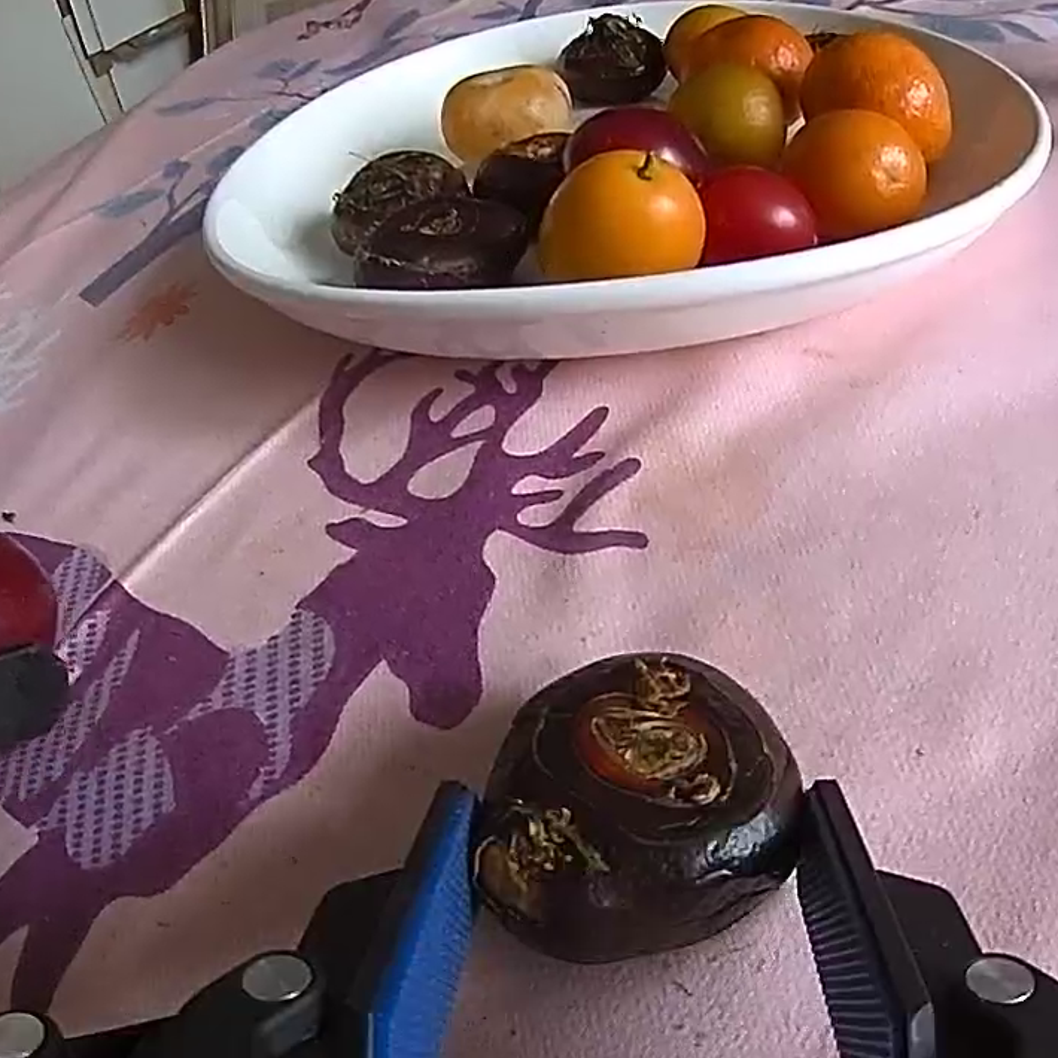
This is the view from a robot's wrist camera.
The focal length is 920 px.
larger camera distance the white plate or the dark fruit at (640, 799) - The white plate
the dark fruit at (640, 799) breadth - 1.6 inches
